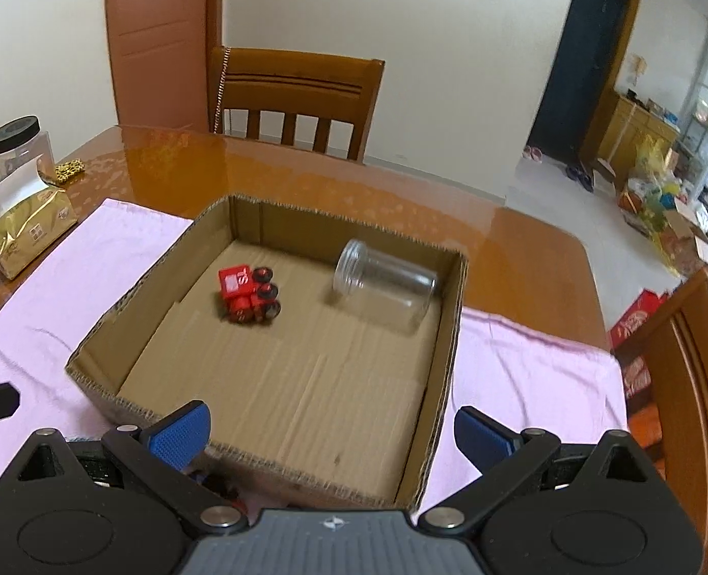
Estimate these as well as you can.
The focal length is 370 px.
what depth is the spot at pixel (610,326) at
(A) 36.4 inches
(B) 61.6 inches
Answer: B
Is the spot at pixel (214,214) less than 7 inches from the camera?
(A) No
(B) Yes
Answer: A
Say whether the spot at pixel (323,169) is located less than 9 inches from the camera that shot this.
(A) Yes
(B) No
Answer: B
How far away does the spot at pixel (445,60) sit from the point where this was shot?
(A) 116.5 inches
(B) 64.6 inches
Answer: B
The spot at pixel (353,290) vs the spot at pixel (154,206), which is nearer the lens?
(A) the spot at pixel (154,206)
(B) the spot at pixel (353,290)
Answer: B
